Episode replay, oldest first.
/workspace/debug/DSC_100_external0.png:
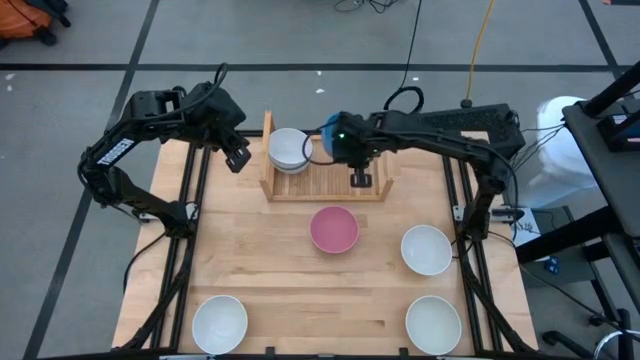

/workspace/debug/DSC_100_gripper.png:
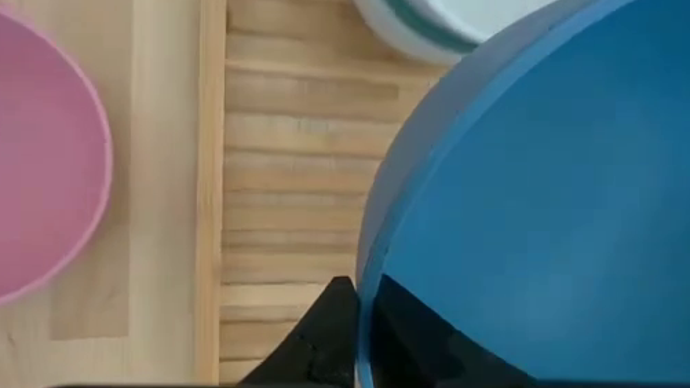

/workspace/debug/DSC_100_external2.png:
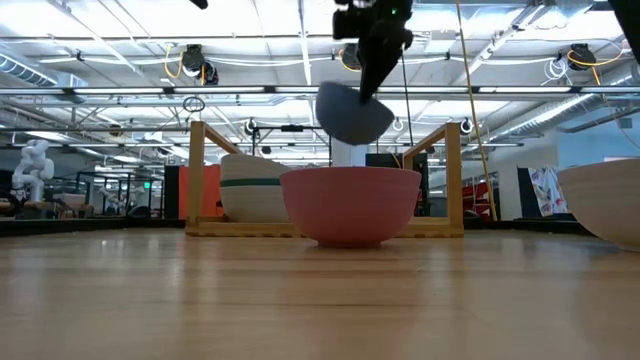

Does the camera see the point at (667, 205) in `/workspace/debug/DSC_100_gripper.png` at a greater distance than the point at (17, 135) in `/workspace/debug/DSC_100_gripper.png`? no
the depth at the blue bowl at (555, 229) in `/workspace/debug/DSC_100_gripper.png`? 5.6 inches
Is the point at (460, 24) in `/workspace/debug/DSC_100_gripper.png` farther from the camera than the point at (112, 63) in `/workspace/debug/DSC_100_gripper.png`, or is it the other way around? the point at (112, 63) in `/workspace/debug/DSC_100_gripper.png`
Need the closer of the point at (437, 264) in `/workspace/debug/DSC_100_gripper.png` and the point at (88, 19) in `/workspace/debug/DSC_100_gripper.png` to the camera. the point at (437, 264) in `/workspace/debug/DSC_100_gripper.png`
